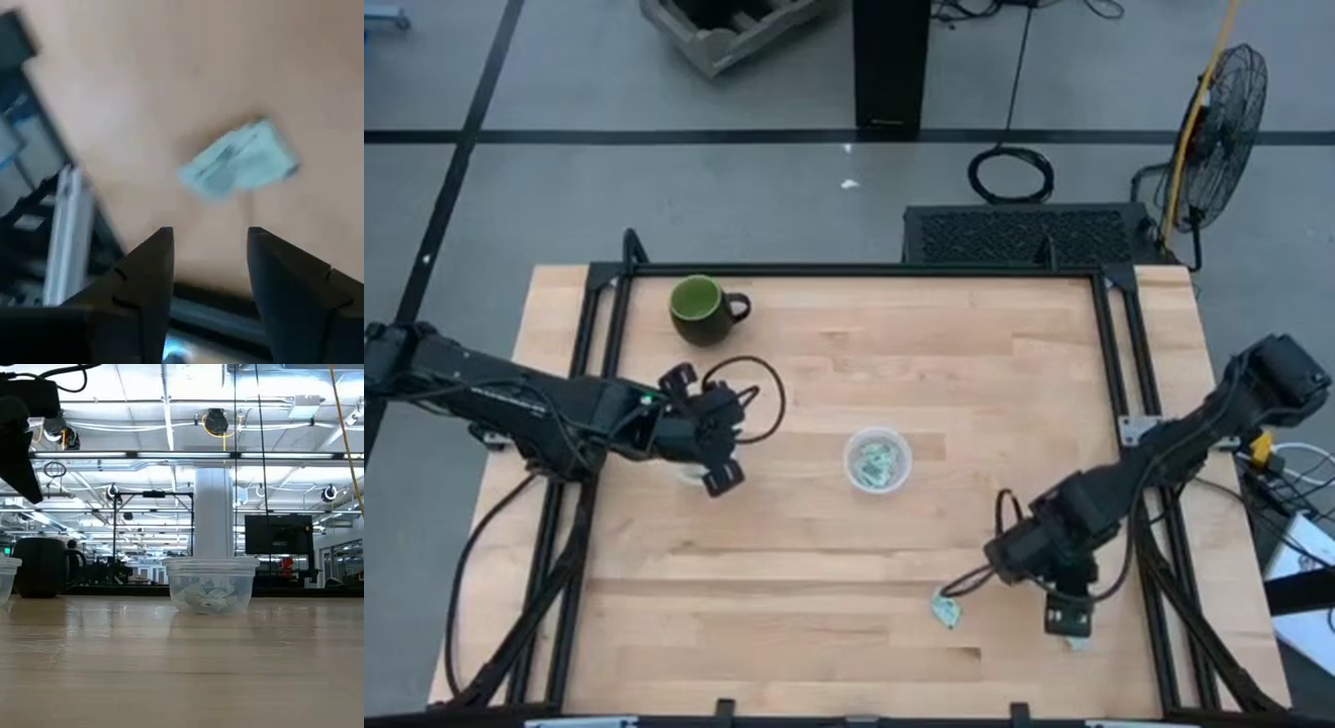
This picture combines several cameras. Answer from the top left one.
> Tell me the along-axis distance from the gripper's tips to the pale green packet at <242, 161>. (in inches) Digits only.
2.7
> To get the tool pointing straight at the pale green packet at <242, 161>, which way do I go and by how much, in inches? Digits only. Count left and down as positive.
(-0.9, -0.3)
